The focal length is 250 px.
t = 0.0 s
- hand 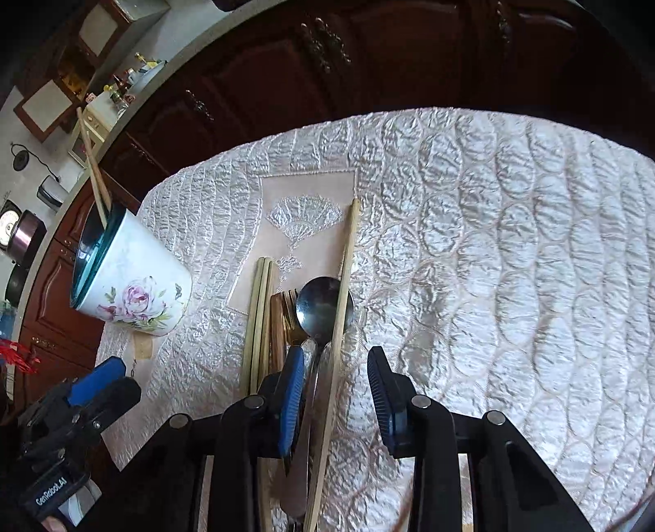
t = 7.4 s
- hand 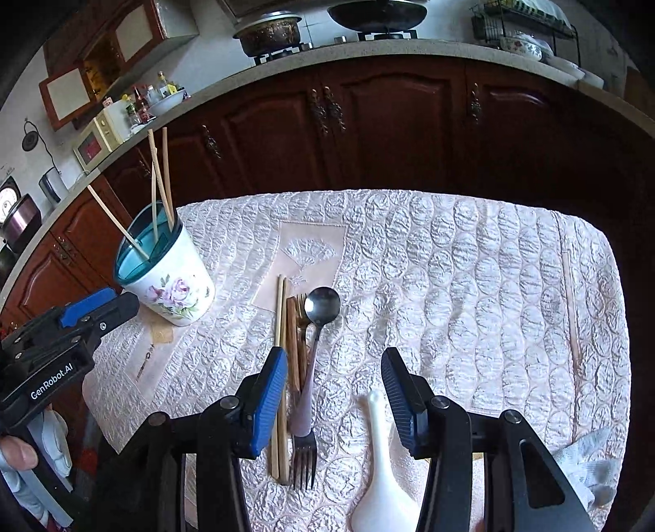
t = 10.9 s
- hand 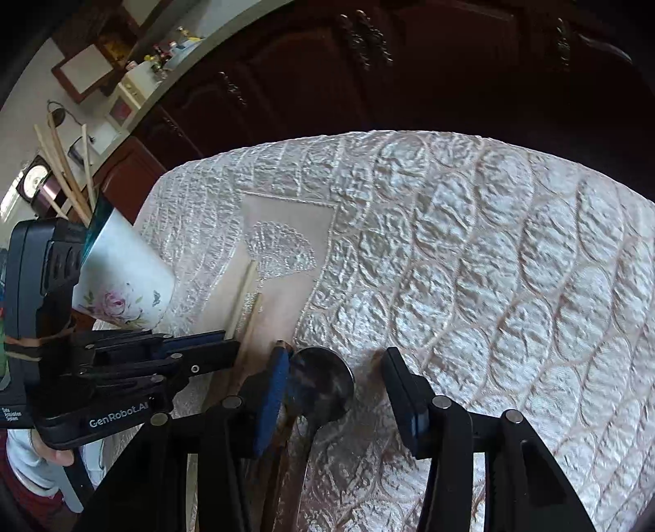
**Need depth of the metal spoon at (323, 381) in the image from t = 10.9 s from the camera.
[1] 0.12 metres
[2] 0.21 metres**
1

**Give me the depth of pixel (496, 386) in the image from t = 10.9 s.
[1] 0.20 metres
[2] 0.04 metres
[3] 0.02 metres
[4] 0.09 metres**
4

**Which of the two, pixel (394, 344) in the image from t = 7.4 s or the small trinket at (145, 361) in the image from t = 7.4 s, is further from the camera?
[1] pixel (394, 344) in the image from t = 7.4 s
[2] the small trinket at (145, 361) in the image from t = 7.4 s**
2

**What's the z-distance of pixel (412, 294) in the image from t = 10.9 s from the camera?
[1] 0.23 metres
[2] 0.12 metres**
2

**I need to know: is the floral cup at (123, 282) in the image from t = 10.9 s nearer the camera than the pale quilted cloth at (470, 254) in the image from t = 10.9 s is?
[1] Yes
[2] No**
2

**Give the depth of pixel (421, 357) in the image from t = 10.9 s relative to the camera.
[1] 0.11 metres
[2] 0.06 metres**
1

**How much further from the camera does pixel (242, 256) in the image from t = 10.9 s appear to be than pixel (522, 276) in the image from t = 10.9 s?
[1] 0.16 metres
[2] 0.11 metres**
2

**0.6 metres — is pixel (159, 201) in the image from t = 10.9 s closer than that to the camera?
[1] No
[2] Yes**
2

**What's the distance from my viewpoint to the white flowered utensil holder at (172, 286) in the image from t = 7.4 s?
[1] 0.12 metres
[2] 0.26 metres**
2

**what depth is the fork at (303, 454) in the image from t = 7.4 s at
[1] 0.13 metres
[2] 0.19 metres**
2

